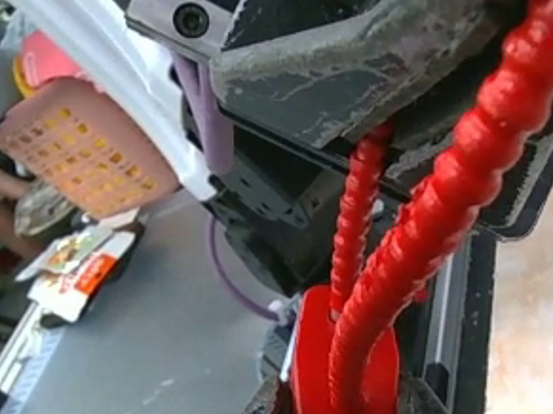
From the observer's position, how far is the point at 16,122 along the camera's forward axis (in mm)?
821

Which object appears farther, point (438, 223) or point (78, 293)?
point (78, 293)

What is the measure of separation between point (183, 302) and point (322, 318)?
54.4cm

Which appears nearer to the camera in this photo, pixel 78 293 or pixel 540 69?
pixel 540 69

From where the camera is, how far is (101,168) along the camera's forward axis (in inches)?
33.59

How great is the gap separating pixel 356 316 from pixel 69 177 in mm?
815

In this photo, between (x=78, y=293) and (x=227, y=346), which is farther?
(x=78, y=293)

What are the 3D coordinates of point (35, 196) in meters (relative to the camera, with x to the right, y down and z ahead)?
(-0.581, -0.020, 1.912)

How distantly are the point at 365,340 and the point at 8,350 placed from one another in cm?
83.9

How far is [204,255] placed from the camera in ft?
2.34

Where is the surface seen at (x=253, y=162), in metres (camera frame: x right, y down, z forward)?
(-0.007, -0.015, 0.264)

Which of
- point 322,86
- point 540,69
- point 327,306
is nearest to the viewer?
point 540,69

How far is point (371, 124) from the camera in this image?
9.7 centimetres

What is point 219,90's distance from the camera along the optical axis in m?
0.12

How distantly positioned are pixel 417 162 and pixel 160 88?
0.899 feet

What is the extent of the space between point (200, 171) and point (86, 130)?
45.2cm

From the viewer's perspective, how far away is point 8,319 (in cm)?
347.7

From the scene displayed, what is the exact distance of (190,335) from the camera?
0.62 meters

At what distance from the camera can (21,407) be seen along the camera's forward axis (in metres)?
0.73

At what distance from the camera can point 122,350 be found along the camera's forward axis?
0.68 m

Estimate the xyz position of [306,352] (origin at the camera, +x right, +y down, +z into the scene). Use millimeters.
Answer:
(5, 26, 129)

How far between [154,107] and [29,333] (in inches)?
21.37

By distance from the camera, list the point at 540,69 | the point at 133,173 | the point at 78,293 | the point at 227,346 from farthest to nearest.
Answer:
the point at 133,173 → the point at 78,293 → the point at 227,346 → the point at 540,69
